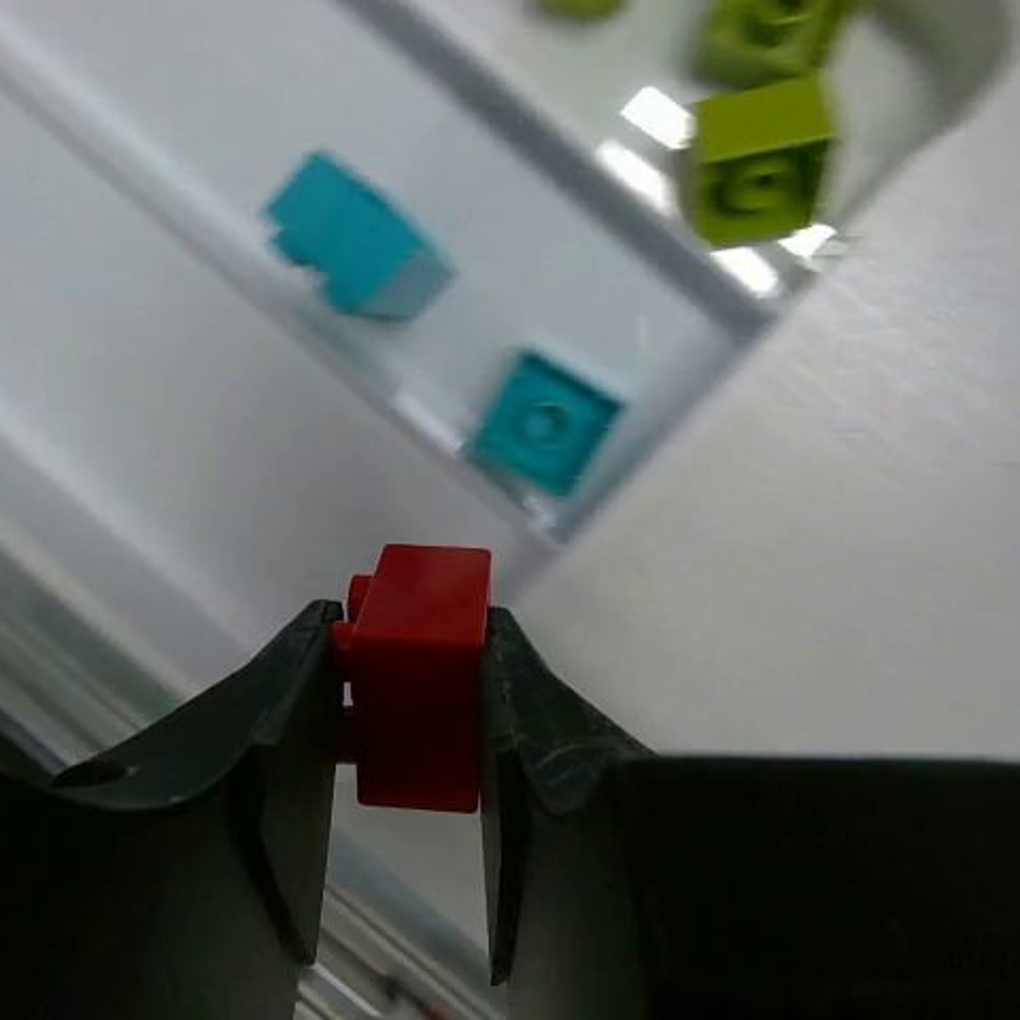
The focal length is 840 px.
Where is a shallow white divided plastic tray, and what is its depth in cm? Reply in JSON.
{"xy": [32, 285], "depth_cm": 26.4}
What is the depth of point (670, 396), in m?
0.242
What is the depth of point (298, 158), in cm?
24.3
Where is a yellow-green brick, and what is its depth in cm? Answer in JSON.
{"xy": [755, 171], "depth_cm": 20.2}
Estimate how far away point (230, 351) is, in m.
0.258
